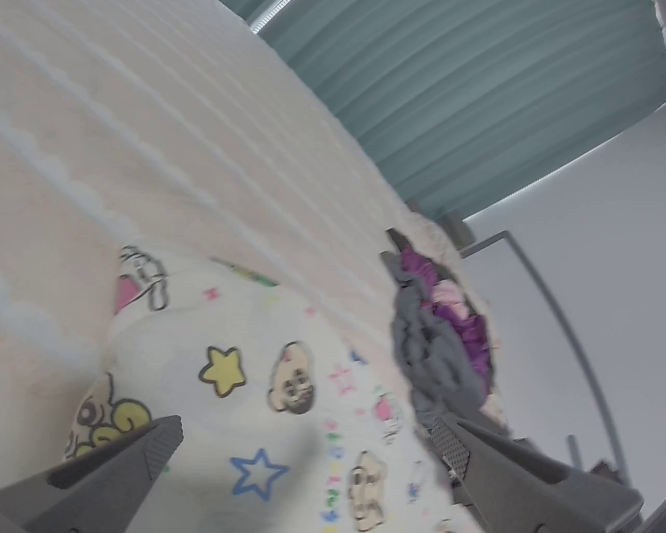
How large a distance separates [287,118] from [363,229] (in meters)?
0.278

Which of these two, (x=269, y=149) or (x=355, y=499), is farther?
(x=269, y=149)

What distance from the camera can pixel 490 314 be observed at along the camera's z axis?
1.258m

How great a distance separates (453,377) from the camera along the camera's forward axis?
0.337 meters

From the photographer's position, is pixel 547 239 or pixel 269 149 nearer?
pixel 269 149

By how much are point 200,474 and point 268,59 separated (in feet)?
3.248

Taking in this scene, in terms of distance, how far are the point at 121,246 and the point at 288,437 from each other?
0.450 ft

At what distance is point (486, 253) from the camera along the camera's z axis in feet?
5.125

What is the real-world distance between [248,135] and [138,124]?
0.167 meters

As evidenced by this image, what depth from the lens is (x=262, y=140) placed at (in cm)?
35.5

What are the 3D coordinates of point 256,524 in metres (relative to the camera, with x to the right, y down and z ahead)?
(-0.031, 0.113, 0.083)

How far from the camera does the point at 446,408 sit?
334 mm

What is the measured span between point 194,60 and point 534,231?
5.962ft

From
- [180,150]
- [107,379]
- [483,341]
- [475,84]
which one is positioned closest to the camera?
[107,379]

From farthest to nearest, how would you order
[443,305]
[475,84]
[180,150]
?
[475,84] > [443,305] > [180,150]

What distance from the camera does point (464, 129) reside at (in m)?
1.472

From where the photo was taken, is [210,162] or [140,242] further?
[210,162]

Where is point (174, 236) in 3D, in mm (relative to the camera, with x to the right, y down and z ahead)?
(-104, -21, 159)

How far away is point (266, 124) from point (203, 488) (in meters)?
0.463

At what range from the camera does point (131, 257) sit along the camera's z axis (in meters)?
0.120

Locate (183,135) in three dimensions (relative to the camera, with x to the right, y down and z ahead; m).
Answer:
(-0.138, -0.127, 0.218)

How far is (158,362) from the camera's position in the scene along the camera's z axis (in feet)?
0.309

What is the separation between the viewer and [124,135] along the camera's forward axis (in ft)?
0.522
